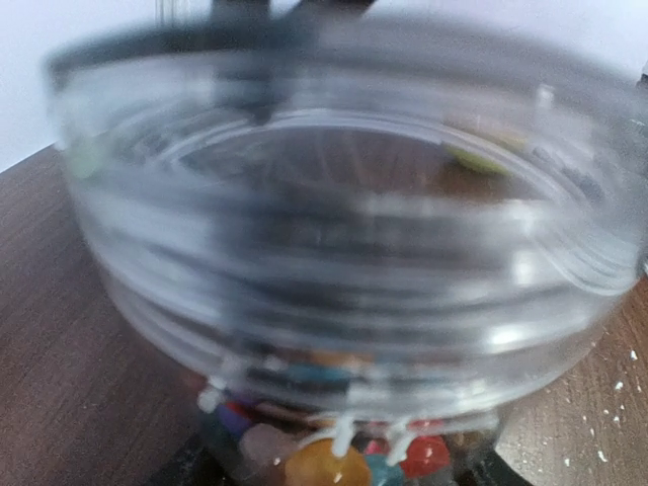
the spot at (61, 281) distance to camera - 158 mm.
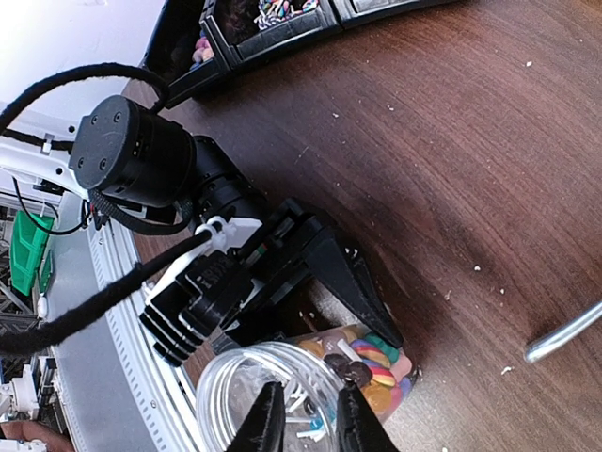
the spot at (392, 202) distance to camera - 213 mm.
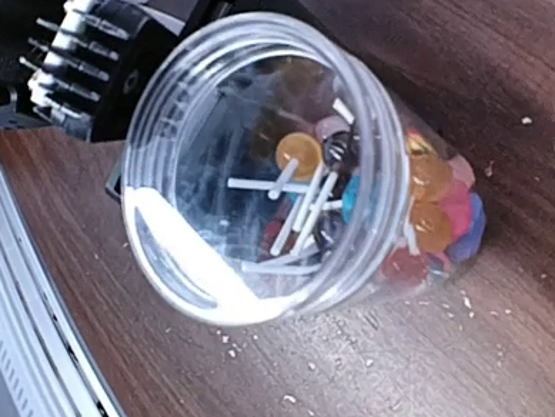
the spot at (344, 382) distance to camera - 205 mm.
